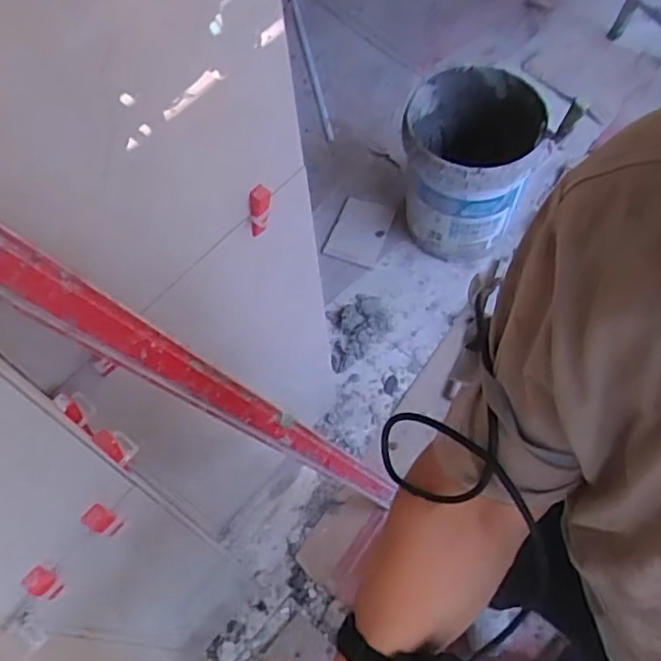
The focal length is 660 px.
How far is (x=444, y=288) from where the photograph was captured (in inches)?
61.77

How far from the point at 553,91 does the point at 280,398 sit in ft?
3.795

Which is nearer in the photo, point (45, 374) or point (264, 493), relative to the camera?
point (45, 374)

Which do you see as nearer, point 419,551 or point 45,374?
point 419,551

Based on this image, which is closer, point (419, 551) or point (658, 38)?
point (419, 551)

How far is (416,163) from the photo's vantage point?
4.528 ft

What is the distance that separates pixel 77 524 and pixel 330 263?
3.552 feet

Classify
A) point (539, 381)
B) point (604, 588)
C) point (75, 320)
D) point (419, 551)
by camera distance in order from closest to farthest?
point (539, 381) < point (604, 588) < point (419, 551) < point (75, 320)

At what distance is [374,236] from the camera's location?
1.617m

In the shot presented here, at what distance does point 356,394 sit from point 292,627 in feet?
1.593

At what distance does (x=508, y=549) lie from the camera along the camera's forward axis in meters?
0.446

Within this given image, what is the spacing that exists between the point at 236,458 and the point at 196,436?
4.74 inches

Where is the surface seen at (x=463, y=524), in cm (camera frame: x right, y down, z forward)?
(8.9, 12.9, 44.1)

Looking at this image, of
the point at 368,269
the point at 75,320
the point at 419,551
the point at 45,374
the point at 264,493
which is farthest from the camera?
the point at 368,269

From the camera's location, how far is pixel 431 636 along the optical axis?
46.4 cm

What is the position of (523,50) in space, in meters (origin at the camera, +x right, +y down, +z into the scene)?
(0.579, -0.841, 1.984)

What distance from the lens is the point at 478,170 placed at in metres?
1.305

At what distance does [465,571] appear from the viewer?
45.3cm

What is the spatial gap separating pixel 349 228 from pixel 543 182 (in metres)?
0.503

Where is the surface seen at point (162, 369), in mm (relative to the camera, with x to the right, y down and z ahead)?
(-168, 39, 660)

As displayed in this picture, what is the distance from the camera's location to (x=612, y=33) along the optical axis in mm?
1911

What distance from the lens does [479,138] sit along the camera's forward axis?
1.465 meters

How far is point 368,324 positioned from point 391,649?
1.088 meters
